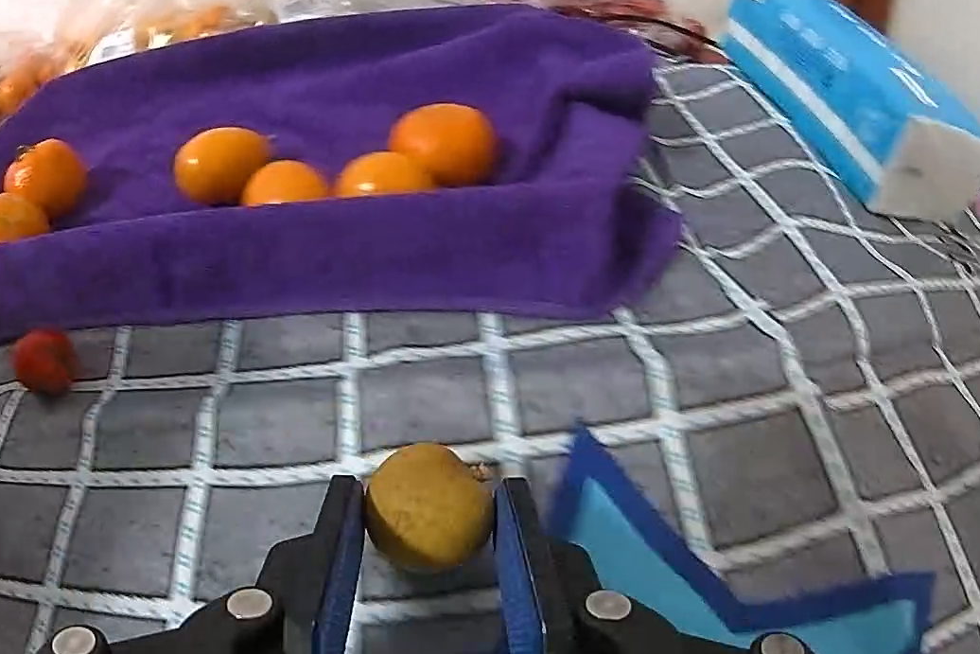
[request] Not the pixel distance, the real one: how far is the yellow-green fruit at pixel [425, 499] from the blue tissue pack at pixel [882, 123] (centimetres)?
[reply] approx 24.0 centimetres
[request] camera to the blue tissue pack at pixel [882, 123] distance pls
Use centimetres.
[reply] Roughly 17.9 centimetres from the viewpoint.
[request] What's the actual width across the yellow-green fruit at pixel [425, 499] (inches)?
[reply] Around 1.0 inches, I'd say.
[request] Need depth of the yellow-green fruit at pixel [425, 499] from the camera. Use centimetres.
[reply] 11.2 centimetres or so.
